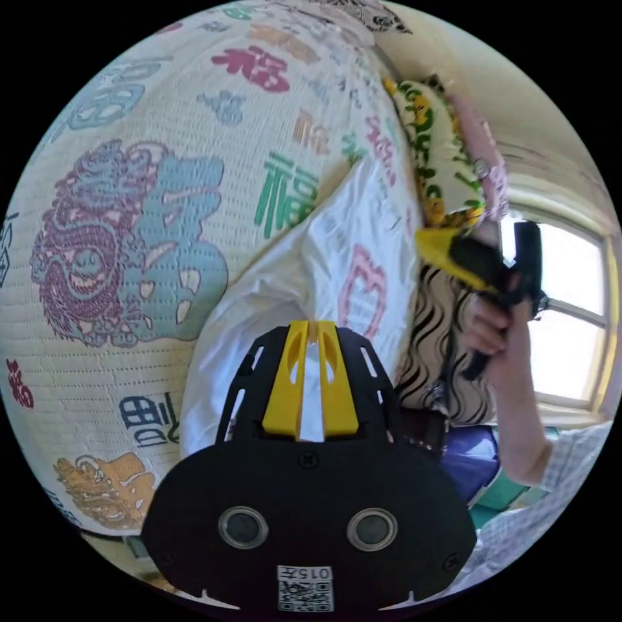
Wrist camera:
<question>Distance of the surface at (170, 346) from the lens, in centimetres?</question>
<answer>14 cm from the camera.</answer>
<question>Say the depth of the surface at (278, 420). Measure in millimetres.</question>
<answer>I'd estimate 63 mm.</answer>
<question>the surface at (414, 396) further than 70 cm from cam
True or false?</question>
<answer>true</answer>
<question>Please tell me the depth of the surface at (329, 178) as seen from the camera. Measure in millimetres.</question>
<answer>Approximately 251 mm.</answer>
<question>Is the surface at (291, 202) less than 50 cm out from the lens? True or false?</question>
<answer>true</answer>
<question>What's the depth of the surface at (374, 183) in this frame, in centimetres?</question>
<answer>The camera is 36 cm from the surface at (374, 183).</answer>
